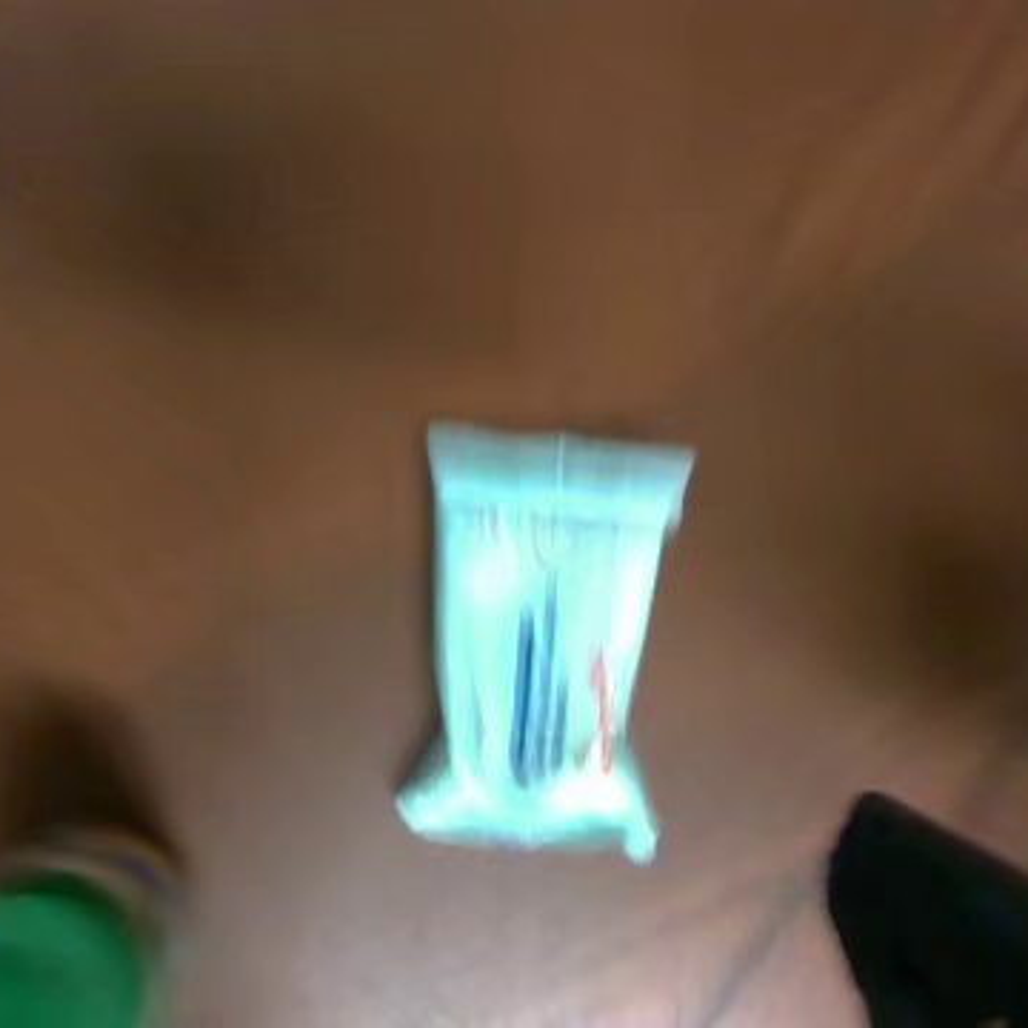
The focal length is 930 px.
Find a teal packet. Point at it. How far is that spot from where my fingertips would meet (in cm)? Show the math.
Where the fingertips would meet: at (380, 844), depth ~ 9.5 cm
Teal packet: at (558, 504), depth ~ 30.3 cm
Ahead = object depth - fingertip depth = 30.3 - 9.5 = 20.8 cm
Right of the fingertips ~ 5.6 cm
Down from the fingertips ~ -3.8 cm
Total distance = sqrt(ahead**2 + right**2 + down**2) = sqrt(20.8**2 + 5.6**2 + (-3.8)**2) = 21.9 cm
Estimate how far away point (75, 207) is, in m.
0.324
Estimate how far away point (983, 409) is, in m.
0.327
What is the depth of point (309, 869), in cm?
30.8
